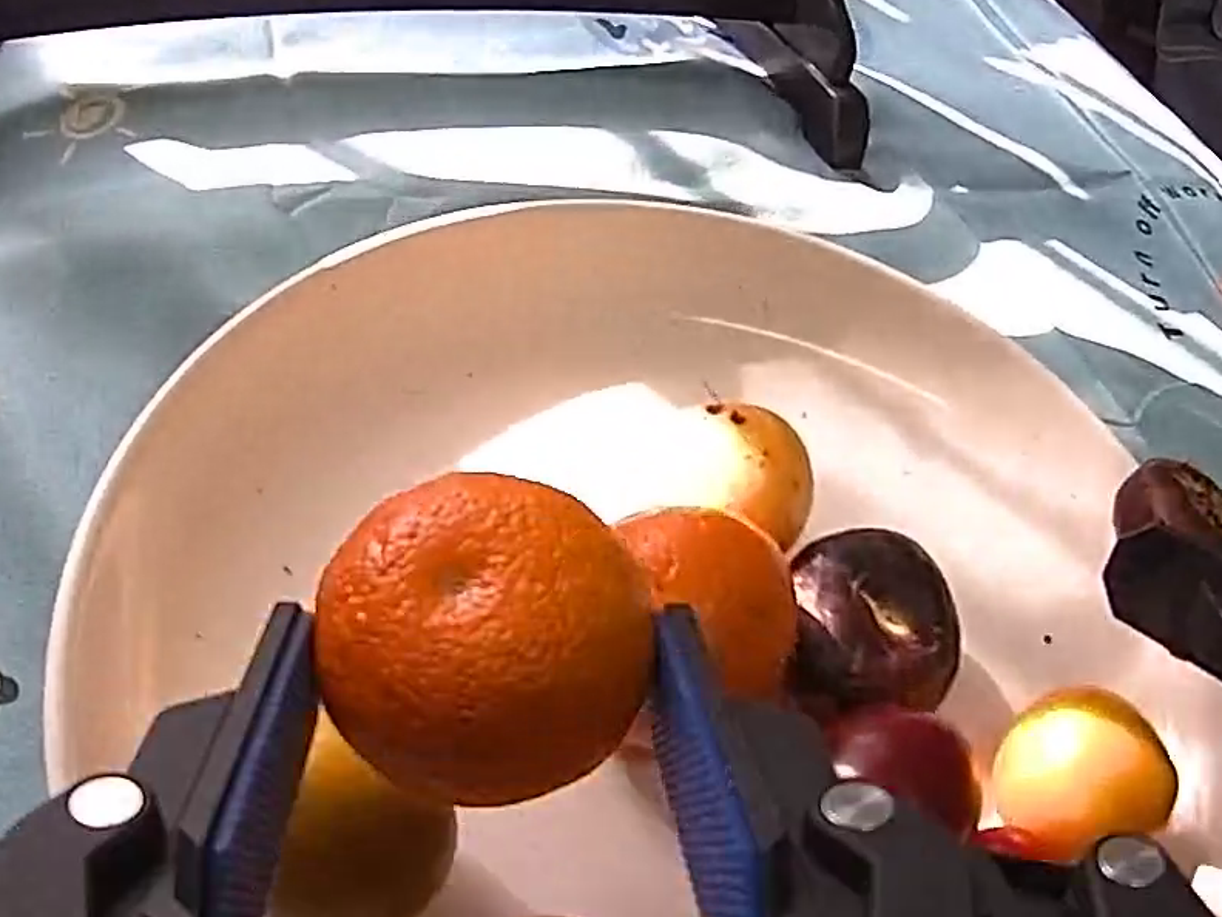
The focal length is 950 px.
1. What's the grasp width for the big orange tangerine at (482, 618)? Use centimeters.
4.1 centimetres
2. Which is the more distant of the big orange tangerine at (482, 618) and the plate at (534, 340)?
the plate
